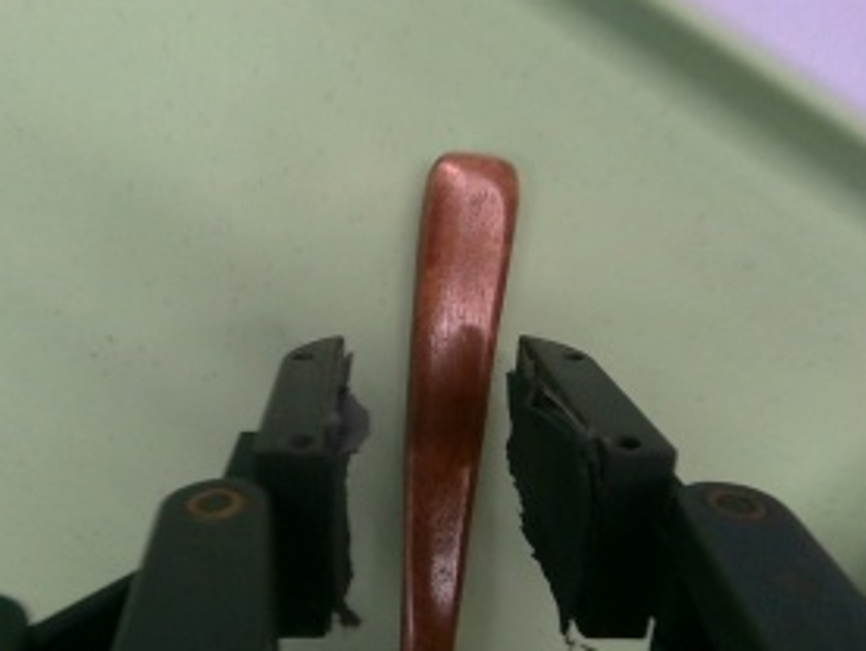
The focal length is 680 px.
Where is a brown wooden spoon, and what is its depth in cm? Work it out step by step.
Pixel: (454, 405)
Opposite edges: (406, 439), (481, 448)
Span in pixels = sqrt((481 - 406)^2 + (448 - 439)^2) = 76 px
Real span: about 1.4 cm
Depth = focal length * real span / span in pixels = 680 * 1.4 / 76 = 12.5 cm
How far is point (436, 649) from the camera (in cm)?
12.9
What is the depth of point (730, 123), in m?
0.12
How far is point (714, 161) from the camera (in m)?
0.12
